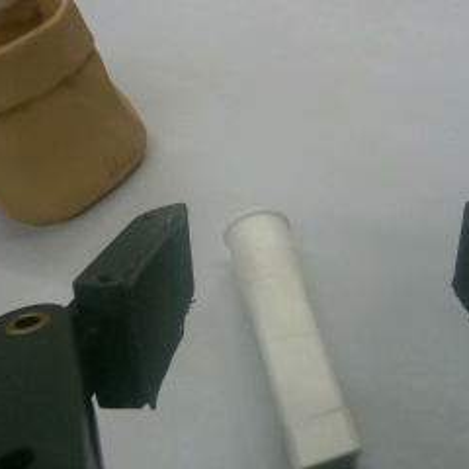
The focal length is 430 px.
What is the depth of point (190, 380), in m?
0.147
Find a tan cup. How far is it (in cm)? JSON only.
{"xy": [16, 108], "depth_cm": 15.1}
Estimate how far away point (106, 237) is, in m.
0.189
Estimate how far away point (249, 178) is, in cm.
20.9
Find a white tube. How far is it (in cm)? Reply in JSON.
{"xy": [292, 342], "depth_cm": 13.2}
